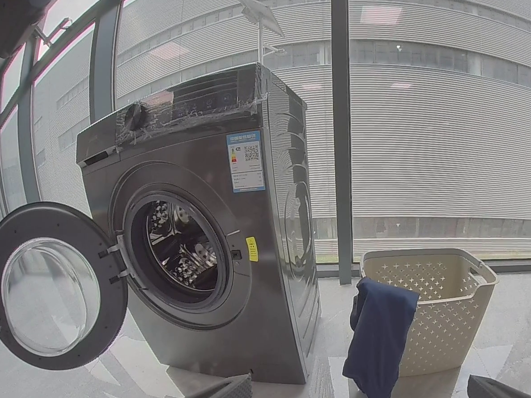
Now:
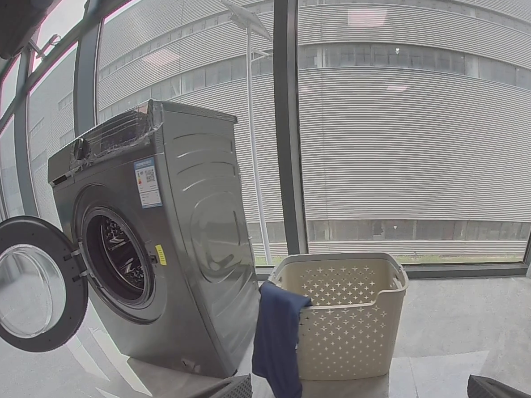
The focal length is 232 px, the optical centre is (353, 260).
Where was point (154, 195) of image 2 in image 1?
[255, 176]
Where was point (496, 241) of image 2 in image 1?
[528, 238]
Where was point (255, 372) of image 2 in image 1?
[346, 372]
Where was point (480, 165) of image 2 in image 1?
[517, 166]
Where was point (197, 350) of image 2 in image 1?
[273, 356]
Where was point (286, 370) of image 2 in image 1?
[389, 367]
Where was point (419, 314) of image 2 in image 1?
hidden
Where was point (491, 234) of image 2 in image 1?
[524, 231]
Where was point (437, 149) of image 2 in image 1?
[481, 149]
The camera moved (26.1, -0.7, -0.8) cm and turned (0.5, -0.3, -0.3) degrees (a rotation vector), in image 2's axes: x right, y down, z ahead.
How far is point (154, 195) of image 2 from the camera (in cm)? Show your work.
In image 1: (255, 176)
Lens distortion: too large to triangulate
Depth by eye ≈ 40.5 cm
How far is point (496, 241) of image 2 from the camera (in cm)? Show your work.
In image 1: (528, 238)
Lens distortion: too large to triangulate
Depth by eye ≈ 131.5 cm
